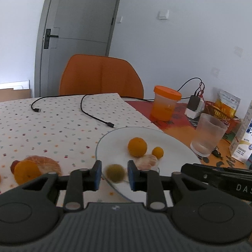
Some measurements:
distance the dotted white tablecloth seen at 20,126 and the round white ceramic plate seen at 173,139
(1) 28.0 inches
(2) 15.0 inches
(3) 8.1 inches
2
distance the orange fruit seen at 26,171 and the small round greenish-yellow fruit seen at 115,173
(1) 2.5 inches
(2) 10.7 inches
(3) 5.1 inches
3
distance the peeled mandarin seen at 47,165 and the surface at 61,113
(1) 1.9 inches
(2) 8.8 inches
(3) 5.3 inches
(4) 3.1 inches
2
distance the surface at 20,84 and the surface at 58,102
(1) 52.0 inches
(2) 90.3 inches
1
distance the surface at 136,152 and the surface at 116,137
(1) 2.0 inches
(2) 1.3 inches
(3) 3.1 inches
1
